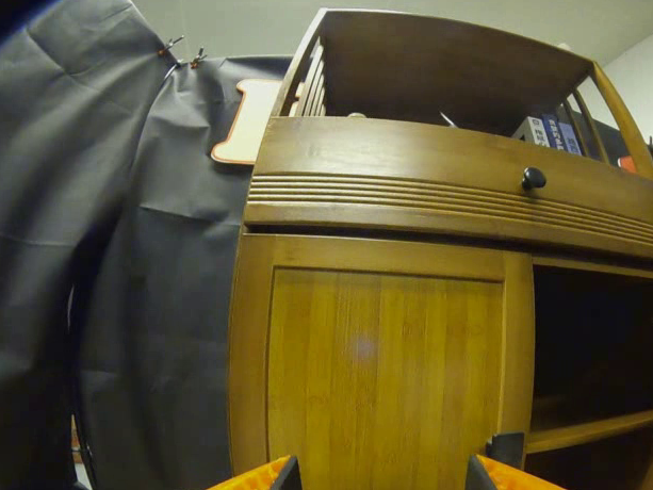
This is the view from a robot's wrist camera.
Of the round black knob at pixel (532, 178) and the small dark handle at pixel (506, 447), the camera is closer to the small dark handle.
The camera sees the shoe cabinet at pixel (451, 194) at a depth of 29.7 cm.
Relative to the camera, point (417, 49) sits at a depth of 55.9 cm.
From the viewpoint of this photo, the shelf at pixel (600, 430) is 22.1 cm away.
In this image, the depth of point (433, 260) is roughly 27.5 cm.
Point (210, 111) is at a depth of 77.8 cm.
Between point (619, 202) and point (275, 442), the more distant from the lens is point (619, 202).
